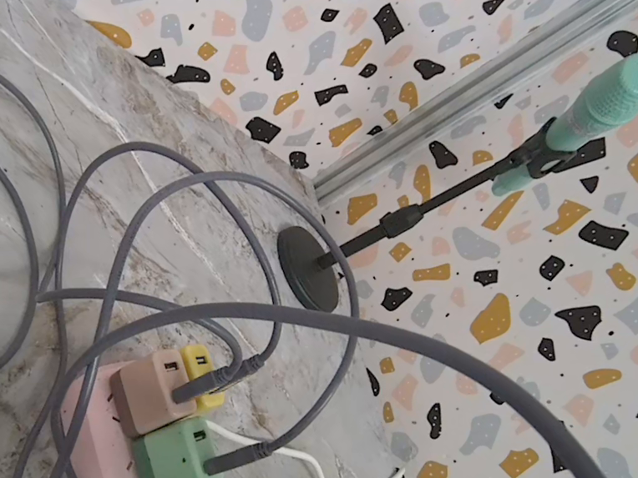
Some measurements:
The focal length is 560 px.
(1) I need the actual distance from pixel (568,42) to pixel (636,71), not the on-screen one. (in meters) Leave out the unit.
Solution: 0.301
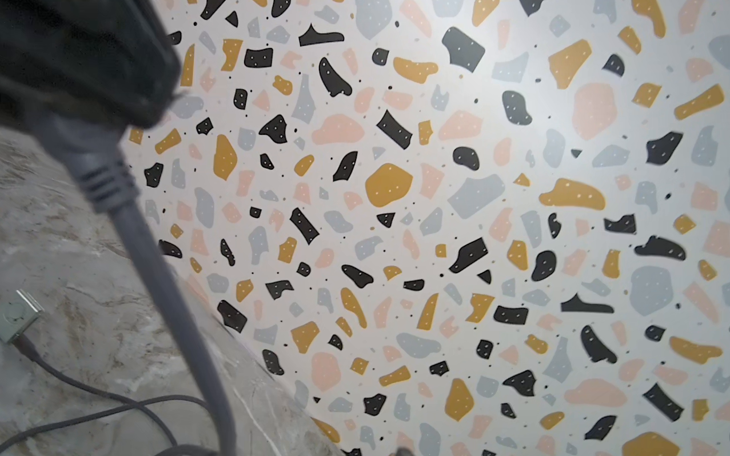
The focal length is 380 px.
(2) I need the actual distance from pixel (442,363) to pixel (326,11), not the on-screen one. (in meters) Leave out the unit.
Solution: 0.502
